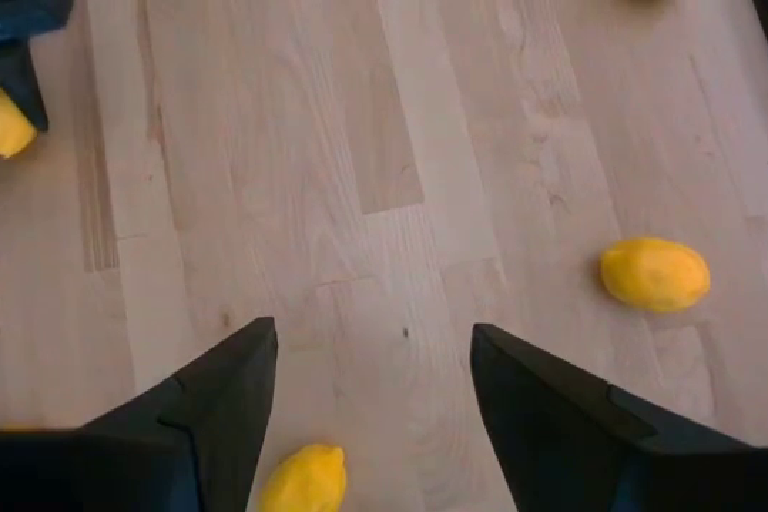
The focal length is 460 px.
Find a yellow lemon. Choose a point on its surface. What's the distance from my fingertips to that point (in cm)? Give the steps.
Where the fingertips would meet: at (381, 338), depth ≈ 10.9 cm
Yellow lemon: at (654, 270), depth ≈ 29.7 cm
Forward = object depth − fingertip depth = 29.7 − 10.9 = 18.8 cm
Right of the fingertips ≈ 19.6 cm
Down from the fingertips ≈ -1.1 cm
Total distance = √(forward² + right² + down²) = √(18.8² + 19.6² + (-1.1)²) = 27.2 cm
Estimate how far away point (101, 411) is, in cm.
32.7
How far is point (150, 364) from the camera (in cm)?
33.2
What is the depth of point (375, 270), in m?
0.34
